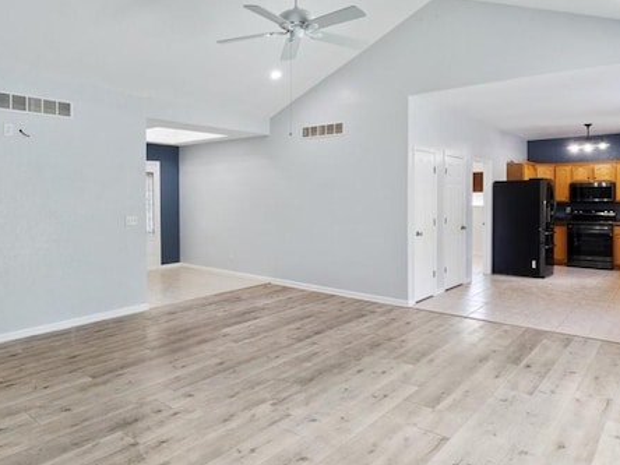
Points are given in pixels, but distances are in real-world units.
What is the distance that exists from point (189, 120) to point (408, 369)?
431cm

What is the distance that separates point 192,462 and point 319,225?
4.61 metres

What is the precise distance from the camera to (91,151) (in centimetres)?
497

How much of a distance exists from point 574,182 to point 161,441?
9338 millimetres

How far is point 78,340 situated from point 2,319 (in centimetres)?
80

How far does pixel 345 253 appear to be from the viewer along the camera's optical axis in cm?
650

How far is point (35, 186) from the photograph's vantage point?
14.8ft

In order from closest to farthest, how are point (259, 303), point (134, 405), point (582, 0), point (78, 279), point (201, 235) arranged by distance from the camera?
point (134, 405) < point (582, 0) < point (78, 279) < point (259, 303) < point (201, 235)

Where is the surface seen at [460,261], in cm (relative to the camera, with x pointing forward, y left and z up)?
(728, -240, -46)

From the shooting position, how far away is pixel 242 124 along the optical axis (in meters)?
6.91

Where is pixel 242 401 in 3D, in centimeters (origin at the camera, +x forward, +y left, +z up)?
(321, 49, -121)

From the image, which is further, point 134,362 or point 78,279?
point 78,279

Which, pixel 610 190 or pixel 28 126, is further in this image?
pixel 610 190

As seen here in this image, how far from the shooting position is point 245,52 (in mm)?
5250

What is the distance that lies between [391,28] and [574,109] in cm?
298

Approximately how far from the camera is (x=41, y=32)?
3.95 m

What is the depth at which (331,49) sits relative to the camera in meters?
5.80

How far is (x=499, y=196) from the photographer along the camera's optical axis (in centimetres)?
823

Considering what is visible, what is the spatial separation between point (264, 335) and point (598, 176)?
7909 millimetres

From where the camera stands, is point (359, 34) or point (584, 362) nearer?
point (584, 362)

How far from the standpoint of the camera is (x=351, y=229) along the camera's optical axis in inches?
252

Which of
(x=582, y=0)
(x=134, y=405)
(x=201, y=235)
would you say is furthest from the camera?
(x=201, y=235)

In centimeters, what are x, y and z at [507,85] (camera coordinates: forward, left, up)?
(516, -228, 171)
